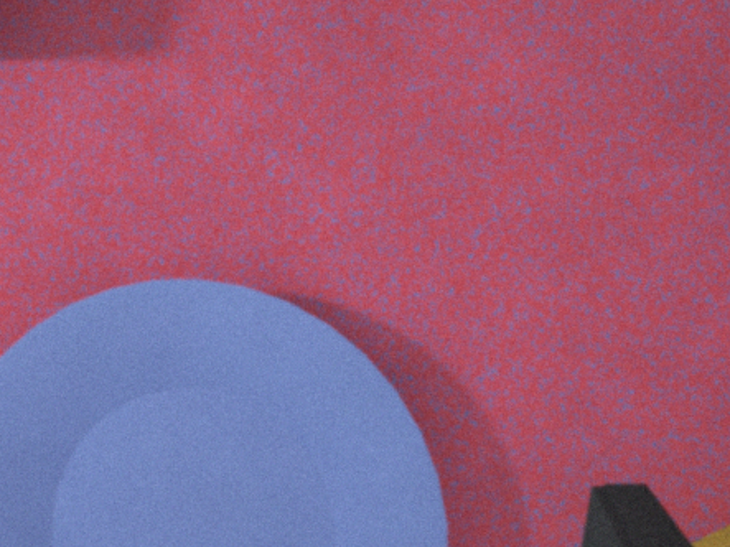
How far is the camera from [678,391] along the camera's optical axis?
12.63 inches

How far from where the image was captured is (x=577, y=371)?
12.74 inches

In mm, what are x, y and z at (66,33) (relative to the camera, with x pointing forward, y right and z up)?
(342, -128, 103)

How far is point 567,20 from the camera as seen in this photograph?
327 millimetres

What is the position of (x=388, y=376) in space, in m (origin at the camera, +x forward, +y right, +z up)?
(0.329, 0.009, -0.043)

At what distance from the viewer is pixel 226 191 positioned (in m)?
0.34

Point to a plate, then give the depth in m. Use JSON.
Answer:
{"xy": [188, 501], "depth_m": 0.330}

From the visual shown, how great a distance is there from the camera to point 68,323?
321mm

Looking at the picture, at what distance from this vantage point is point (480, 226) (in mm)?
328

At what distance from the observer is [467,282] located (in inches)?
12.89

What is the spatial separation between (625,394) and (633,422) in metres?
0.01

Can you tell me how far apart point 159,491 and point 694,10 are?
292mm

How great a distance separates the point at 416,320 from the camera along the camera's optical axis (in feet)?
1.08
